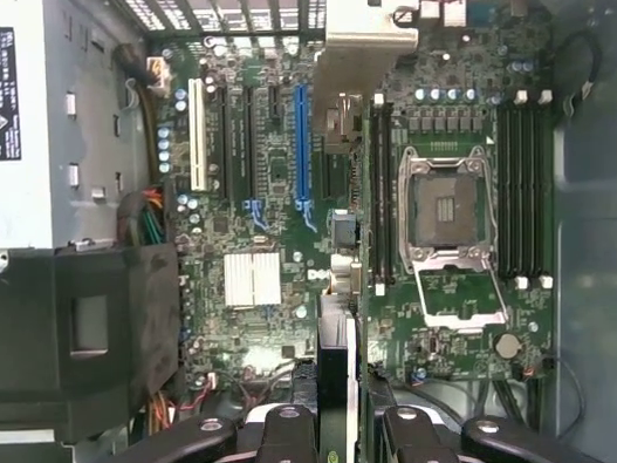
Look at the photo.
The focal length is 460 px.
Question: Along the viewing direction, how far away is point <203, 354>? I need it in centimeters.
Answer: 37.8 cm

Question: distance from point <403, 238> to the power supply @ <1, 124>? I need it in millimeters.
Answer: 277 mm

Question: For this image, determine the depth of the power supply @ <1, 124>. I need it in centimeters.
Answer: 22.6 cm

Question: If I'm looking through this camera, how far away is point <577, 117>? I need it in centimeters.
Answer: 34.7 cm

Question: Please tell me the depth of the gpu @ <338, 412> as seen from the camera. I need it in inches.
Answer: 5.0 in

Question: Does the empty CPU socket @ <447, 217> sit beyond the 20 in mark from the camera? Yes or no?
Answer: No

